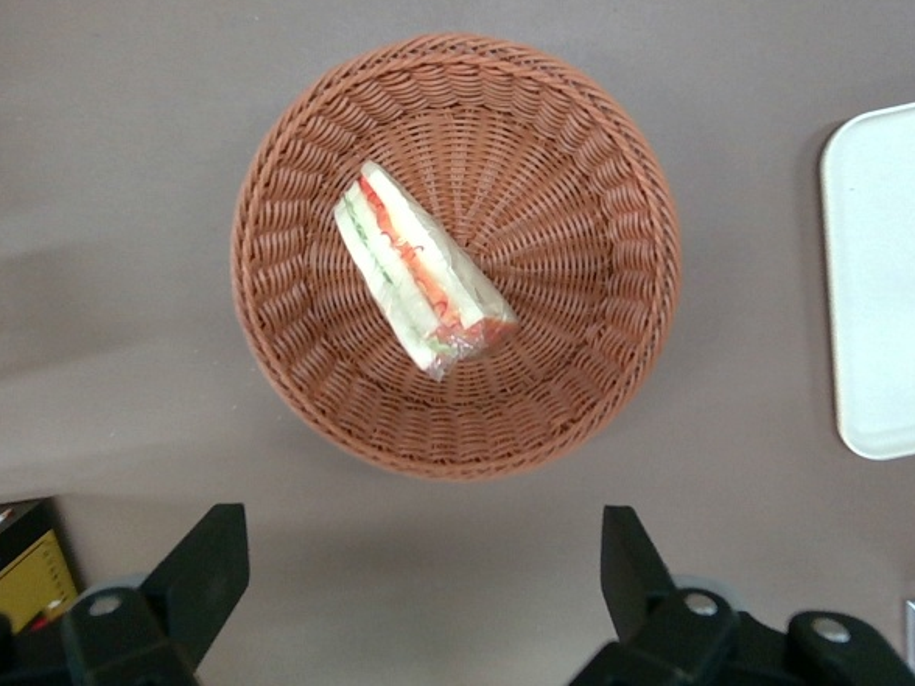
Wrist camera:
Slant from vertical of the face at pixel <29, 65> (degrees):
90°
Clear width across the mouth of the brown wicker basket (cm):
27.3 centimeters
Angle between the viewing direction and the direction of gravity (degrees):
16°
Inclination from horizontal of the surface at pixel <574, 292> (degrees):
4°
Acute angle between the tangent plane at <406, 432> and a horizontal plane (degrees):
57°
